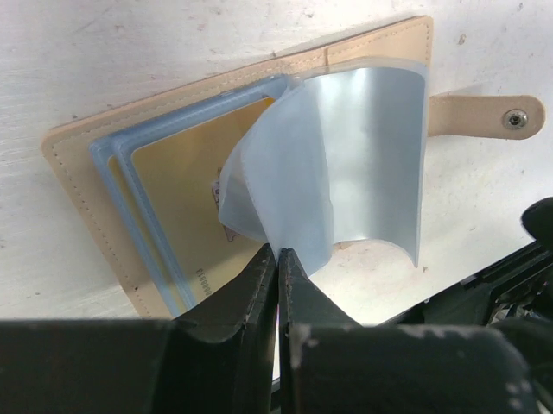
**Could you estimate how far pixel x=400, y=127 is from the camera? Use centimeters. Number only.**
16.3

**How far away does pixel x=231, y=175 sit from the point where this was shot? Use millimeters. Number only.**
140

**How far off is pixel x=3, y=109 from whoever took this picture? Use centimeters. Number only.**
10.7

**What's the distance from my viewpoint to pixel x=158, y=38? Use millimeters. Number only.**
117

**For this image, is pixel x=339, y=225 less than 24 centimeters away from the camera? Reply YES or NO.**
YES.

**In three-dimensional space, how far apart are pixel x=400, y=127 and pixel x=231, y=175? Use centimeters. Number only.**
7.8

